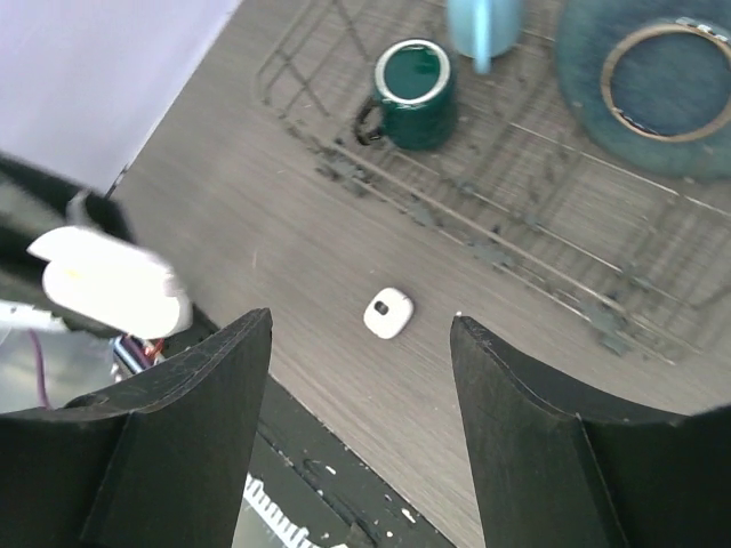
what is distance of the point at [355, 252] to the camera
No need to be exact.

21 in

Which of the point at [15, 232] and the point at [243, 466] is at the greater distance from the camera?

The point at [15, 232]

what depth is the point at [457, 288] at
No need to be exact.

19 in

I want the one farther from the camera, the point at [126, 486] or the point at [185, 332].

The point at [185, 332]

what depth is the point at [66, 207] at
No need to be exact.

10 in

